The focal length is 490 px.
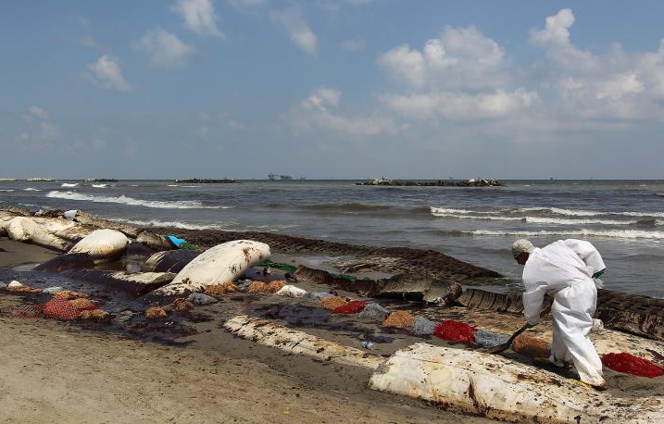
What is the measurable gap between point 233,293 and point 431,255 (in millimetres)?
5427

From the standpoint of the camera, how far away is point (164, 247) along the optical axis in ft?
45.1

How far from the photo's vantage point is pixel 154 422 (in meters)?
3.39

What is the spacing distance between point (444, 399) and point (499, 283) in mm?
6182

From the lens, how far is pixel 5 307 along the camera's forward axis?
6838 mm

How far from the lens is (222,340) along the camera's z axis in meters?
5.90

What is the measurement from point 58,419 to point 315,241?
11586mm

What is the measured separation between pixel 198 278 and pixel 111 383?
4.58m

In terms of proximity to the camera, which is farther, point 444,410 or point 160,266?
point 160,266

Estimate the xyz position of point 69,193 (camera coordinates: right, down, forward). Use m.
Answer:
(-27.97, -1.92, 52.70)

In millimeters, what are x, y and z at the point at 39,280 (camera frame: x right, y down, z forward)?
(-5554, 1294, 9364)

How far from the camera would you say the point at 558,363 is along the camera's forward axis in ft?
16.2

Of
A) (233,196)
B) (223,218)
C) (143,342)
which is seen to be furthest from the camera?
(233,196)

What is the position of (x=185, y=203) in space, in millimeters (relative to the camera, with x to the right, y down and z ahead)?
(-11349, -674, 38238)

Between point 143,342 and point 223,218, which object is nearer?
point 143,342

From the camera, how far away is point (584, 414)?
3.80 m

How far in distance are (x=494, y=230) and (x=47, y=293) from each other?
15.8 meters

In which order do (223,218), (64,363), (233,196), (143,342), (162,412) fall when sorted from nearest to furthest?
1. (162,412)
2. (64,363)
3. (143,342)
4. (223,218)
5. (233,196)

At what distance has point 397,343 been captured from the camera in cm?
585

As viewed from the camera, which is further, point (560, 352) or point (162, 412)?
point (560, 352)

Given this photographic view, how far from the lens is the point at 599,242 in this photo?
16.1 meters

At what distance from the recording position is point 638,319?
662 cm

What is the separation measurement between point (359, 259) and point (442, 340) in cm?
648
